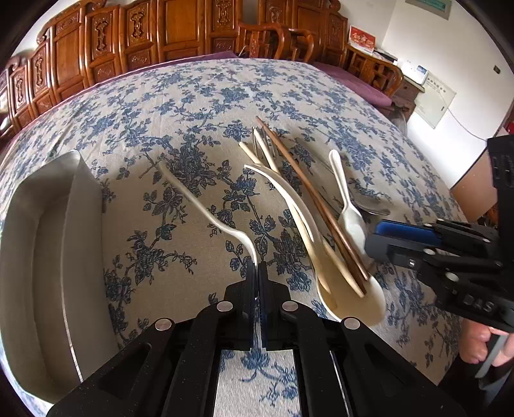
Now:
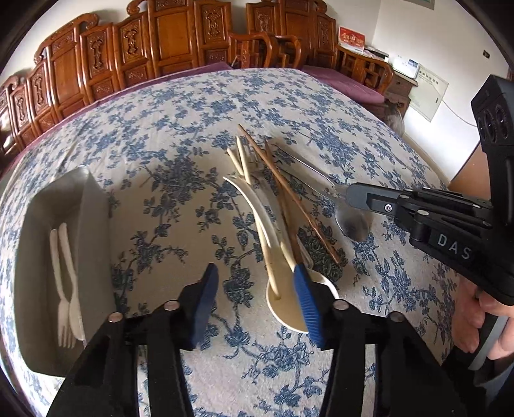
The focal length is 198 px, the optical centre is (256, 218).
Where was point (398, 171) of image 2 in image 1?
[413, 179]
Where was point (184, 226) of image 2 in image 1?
[192, 228]
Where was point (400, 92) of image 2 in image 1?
[406, 97]
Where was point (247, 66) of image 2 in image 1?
[256, 56]
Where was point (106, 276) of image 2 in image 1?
[98, 285]
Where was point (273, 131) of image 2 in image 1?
[289, 125]
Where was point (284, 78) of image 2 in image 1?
[296, 71]
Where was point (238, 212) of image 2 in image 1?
[255, 214]
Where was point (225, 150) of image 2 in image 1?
[239, 142]
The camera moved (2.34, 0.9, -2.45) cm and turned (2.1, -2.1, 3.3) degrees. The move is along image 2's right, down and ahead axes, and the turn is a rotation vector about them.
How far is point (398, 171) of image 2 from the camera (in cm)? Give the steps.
Same point in image 1: (413, 179)
Lens distortion: too large to triangulate
Depth by eye ≈ 25.7 cm
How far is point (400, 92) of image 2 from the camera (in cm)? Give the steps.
Same point in image 1: (406, 97)
Lens distortion: too large to triangulate
Depth by eye ≈ 98.3 cm
